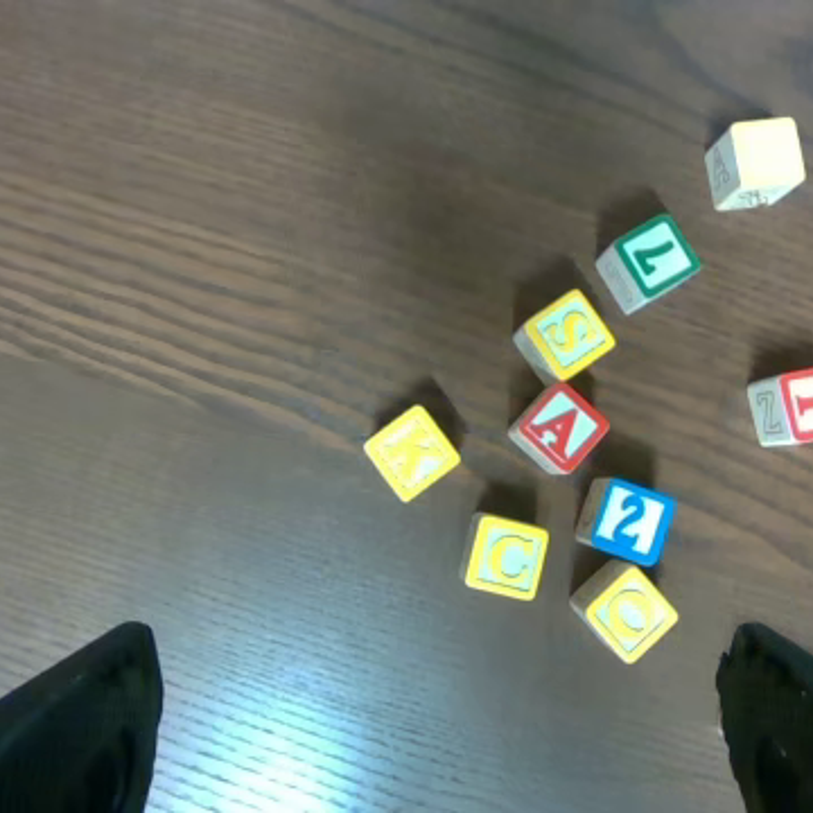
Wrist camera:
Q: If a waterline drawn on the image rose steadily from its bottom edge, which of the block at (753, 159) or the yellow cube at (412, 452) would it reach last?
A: The block
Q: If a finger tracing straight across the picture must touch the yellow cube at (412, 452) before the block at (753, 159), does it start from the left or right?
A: Left
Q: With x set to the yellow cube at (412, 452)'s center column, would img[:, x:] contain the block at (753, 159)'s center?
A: Yes
